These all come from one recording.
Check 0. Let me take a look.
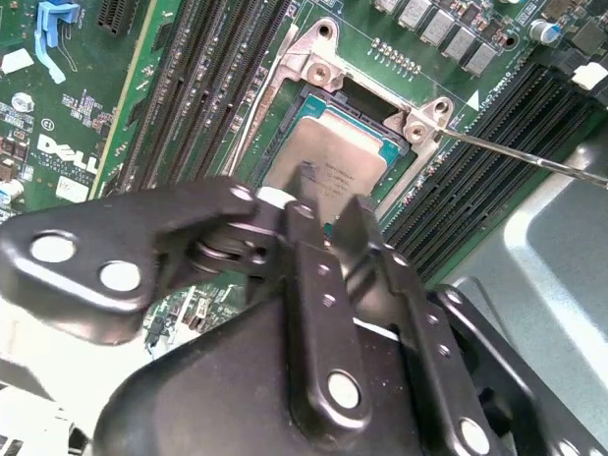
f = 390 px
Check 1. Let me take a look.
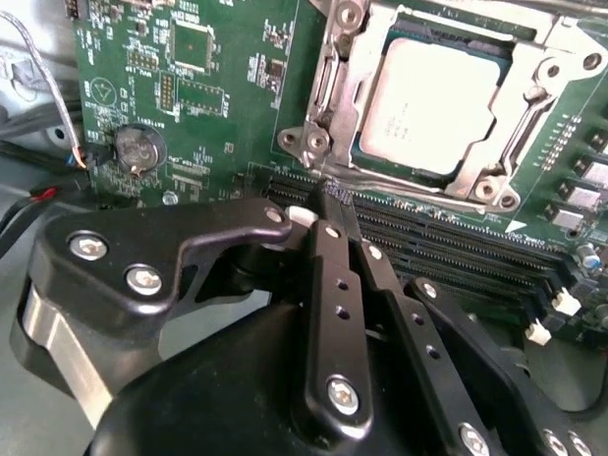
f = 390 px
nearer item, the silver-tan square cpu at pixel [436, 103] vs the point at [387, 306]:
point at [387, 306]
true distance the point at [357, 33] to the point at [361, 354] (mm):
108
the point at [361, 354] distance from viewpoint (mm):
76
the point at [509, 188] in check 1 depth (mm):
157
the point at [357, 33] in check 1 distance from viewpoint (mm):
133
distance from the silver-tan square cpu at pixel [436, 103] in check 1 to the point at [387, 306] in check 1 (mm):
78
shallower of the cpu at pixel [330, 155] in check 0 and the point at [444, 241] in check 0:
cpu at pixel [330, 155] in check 0
